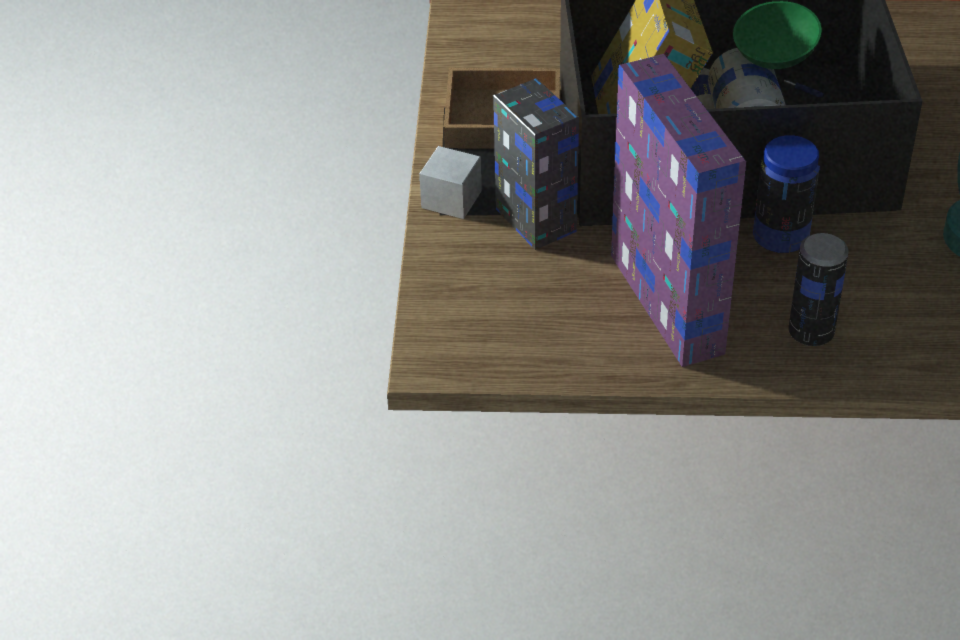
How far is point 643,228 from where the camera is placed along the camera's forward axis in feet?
6.529

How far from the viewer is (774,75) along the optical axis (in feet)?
7.216

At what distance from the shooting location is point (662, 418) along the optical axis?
9.476ft

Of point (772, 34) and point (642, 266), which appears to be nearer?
point (642, 266)

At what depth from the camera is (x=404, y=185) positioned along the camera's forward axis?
10.899 ft

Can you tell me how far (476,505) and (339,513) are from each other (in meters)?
0.216

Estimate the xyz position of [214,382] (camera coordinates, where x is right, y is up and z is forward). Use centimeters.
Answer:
(-45.0, -10.6, 296.9)

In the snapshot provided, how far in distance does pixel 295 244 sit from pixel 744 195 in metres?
1.256

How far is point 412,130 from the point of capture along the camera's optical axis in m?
3.439

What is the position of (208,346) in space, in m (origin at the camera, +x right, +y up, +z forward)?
(-0.469, -0.046, 3.030)

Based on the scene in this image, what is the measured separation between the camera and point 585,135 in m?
2.066

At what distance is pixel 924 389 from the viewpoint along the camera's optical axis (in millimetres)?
1960

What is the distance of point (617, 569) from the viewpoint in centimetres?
267.2

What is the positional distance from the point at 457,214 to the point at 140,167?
1.363 m

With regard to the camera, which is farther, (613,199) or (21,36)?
(21,36)

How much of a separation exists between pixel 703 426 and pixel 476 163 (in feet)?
2.879

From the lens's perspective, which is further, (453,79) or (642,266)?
(453,79)
